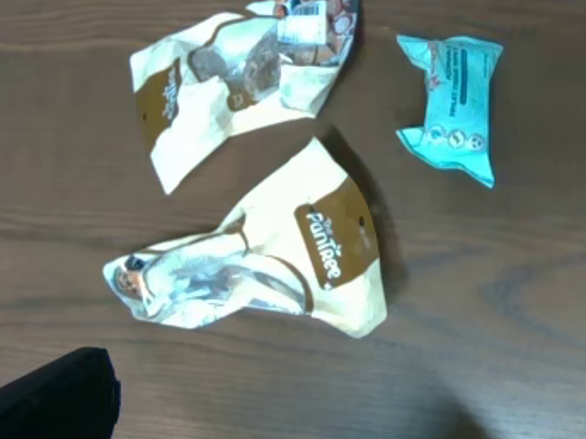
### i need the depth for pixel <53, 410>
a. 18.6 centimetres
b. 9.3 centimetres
b

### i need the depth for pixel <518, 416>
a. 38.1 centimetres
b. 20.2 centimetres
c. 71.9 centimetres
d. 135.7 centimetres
a

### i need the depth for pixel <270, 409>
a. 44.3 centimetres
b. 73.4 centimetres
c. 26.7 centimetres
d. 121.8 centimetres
a

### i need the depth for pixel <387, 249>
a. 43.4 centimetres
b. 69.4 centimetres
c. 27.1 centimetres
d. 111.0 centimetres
a

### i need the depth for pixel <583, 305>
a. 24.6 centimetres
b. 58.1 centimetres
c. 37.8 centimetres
c

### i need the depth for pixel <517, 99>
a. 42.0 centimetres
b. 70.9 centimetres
a

